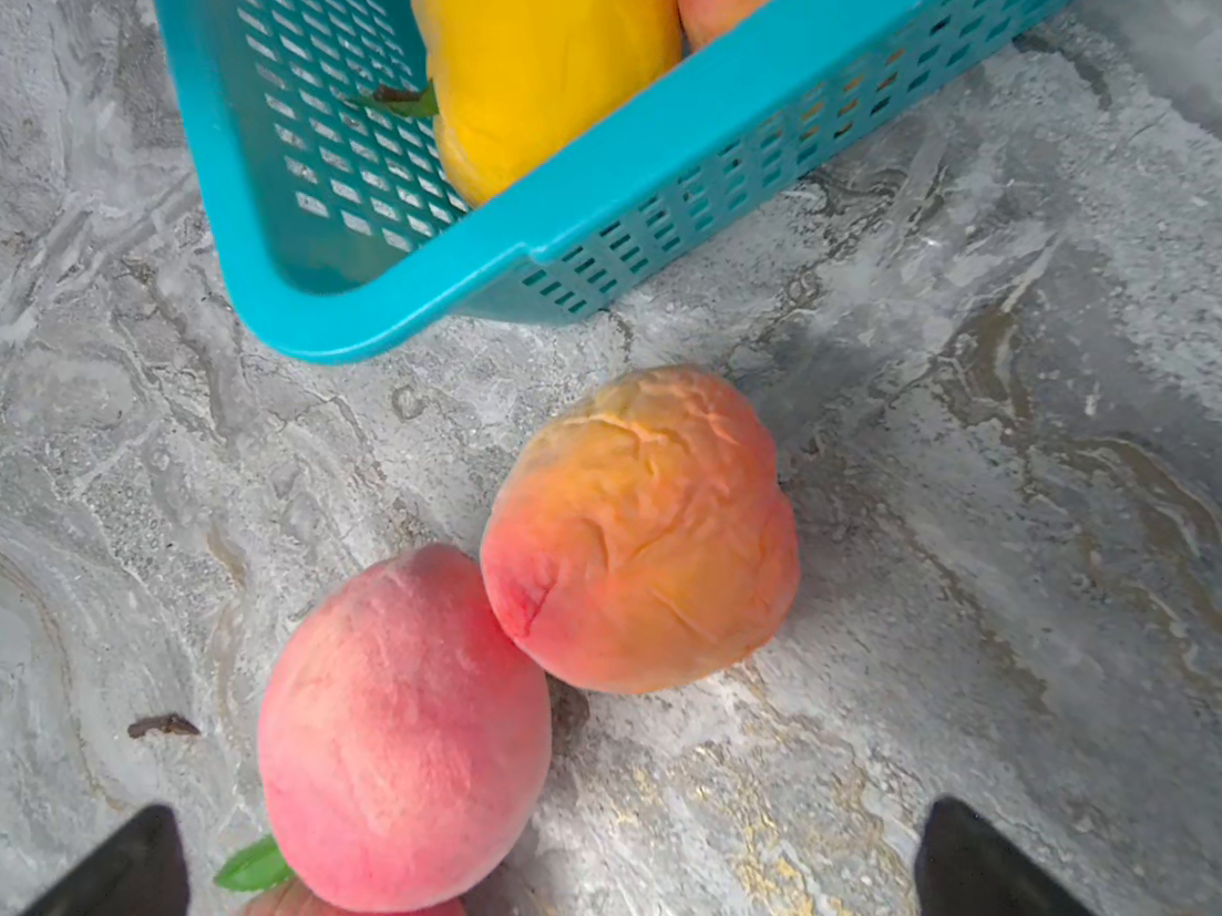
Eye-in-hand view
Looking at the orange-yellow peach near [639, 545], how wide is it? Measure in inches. The orange-yellow peach near [639, 545]: about 2.6 inches.
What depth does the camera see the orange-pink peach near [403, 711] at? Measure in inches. Its depth is about 6.3 inches.
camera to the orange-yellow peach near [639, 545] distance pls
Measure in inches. Approximately 6.0 inches.
